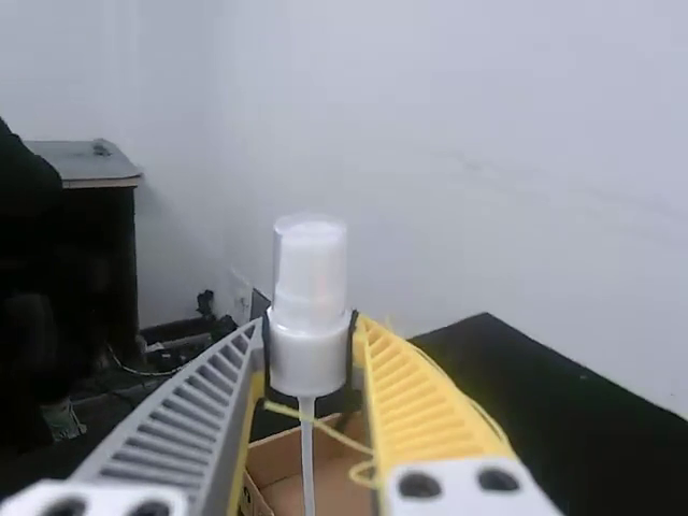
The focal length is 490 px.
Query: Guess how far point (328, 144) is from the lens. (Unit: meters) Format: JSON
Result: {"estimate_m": 1.168}
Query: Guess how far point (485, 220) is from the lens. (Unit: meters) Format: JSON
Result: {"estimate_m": 0.814}
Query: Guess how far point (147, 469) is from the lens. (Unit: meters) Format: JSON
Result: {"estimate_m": 0.079}
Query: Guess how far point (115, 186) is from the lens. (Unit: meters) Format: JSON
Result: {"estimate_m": 1.548}
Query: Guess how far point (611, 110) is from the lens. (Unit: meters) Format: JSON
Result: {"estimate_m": 0.637}
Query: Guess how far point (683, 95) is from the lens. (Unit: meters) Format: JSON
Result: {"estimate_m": 0.567}
